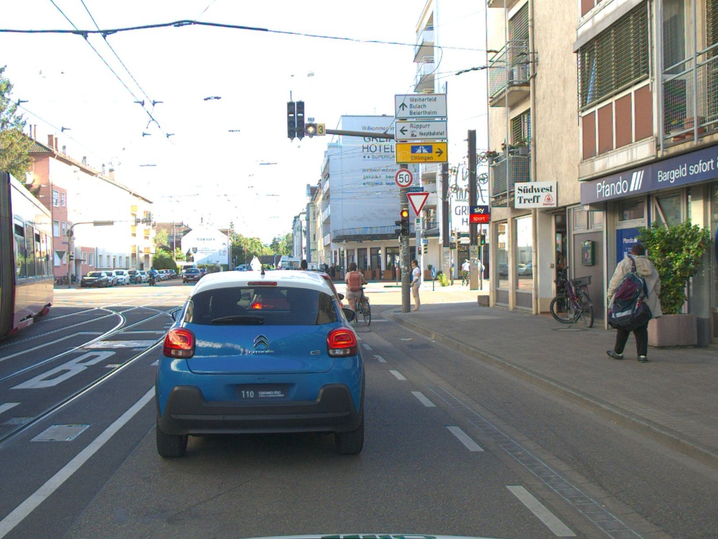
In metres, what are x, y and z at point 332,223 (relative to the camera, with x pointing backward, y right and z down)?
(-74.07, -2.69, -4.52)

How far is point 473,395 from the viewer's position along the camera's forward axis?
352 inches

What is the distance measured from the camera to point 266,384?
5473mm

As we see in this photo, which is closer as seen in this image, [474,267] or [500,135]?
[500,135]

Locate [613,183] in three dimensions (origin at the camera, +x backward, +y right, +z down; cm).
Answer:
(-1374, 479, -154)

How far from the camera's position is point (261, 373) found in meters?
5.46

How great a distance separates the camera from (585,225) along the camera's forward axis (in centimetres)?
1644

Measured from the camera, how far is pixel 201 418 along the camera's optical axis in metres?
5.35

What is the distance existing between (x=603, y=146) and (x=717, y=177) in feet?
8.86

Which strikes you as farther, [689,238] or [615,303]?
[689,238]

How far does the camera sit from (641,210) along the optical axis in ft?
49.0

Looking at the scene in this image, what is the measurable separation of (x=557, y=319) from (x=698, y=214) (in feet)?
18.7

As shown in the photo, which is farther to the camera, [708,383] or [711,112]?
[711,112]

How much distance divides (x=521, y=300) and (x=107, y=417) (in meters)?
15.2

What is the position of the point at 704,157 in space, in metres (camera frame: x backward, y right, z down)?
(-10.82, 5.10, -1.57)

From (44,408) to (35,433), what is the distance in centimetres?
129

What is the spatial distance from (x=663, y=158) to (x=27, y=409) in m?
10.2

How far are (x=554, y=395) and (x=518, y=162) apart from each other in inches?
455

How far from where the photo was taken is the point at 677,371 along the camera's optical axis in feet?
30.1

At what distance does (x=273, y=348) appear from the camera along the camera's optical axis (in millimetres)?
5530

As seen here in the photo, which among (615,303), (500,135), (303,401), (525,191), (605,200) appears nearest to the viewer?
(303,401)

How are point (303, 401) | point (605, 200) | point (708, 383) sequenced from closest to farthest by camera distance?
point (303, 401) → point (708, 383) → point (605, 200)

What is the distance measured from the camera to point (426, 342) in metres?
15.1
